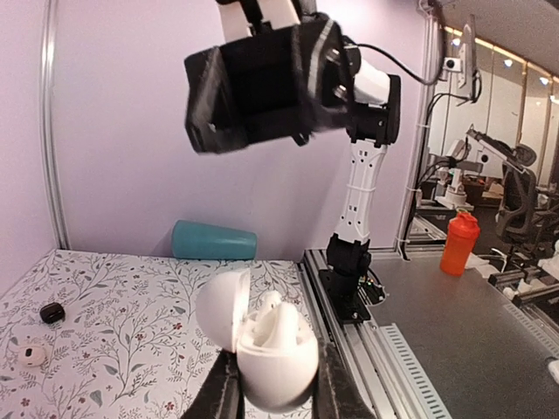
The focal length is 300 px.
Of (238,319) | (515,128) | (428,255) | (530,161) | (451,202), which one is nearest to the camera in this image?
(238,319)

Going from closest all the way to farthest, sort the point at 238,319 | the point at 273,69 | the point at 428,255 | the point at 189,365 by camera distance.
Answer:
the point at 238,319, the point at 273,69, the point at 189,365, the point at 428,255

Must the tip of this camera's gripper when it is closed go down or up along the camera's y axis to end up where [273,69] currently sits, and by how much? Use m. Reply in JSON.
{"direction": "up", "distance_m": 0.130}

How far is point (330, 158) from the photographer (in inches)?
29.80

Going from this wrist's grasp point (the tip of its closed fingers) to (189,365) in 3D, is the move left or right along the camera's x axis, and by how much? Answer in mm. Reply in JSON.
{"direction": "left", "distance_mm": 142}

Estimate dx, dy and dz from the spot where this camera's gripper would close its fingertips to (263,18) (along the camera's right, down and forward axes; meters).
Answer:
(-0.009, -0.175, 0.077)

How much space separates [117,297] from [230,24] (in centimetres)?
59.1

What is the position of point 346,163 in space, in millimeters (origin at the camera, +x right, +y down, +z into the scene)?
(182, -111, 766)

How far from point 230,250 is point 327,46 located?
2.153 ft

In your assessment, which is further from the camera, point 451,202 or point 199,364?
point 451,202

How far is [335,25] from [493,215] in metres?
4.595

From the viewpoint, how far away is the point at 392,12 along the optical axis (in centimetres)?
63.3

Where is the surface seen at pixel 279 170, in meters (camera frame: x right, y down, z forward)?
(0.005, -0.089, 0.755)

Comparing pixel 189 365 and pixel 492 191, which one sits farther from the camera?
pixel 492 191

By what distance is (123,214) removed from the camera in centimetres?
74.8

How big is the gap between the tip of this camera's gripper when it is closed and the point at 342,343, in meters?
0.458

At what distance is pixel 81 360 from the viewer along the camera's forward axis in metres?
0.377

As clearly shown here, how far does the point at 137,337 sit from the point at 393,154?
2.440ft

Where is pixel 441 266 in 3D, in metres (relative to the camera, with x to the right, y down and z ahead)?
(0.469, 0.174, 0.751)

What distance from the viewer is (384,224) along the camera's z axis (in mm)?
830

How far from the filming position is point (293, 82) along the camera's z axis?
0.163 metres

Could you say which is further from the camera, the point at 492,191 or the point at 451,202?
the point at 492,191

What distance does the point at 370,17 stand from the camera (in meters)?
0.635

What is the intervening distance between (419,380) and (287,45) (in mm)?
505

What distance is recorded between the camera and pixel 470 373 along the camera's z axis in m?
0.393

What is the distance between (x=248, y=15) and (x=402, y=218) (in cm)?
78.2

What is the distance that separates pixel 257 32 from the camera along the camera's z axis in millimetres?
173
